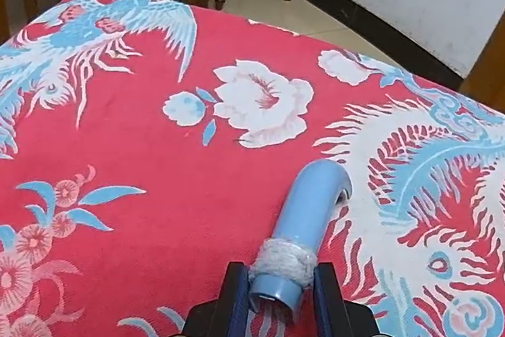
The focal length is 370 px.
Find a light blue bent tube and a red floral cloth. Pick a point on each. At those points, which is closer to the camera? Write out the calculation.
Light blue bent tube: pixel (284, 266), depth ≈ 11.6 cm
Red floral cloth: pixel (83, 191), depth ≈ 13.9 cm
Comparison: 11.6 < 13.9
Closer: light blue bent tube
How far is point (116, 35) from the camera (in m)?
0.215
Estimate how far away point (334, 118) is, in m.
0.209
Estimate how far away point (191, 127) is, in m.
0.177
